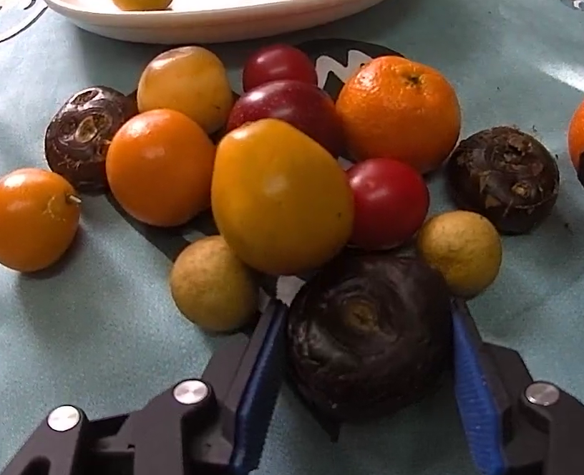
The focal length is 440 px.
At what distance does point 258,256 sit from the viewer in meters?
0.109

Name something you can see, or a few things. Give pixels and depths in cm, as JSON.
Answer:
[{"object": "dark chestnut", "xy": [365, 337], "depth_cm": 10.5}]

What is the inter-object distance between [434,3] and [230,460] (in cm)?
25.2

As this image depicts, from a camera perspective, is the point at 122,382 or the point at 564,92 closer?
the point at 122,382

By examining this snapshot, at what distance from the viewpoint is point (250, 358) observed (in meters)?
0.094

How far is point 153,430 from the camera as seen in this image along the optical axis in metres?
0.071

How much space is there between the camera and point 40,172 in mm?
130

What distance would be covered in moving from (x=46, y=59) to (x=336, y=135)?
178 millimetres

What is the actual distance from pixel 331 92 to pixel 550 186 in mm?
99

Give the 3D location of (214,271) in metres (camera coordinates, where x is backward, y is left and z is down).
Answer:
(-0.118, 0.021, 0.009)

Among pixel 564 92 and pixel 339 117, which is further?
pixel 564 92

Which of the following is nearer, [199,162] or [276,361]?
[276,361]

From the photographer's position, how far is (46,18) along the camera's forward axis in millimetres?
231

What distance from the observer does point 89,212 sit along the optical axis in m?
0.154

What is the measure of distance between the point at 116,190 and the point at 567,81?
8.41 inches

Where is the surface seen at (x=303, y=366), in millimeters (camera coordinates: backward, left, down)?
(-106, -2, 32)

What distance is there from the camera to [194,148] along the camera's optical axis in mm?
136

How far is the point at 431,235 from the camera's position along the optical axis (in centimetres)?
12.5
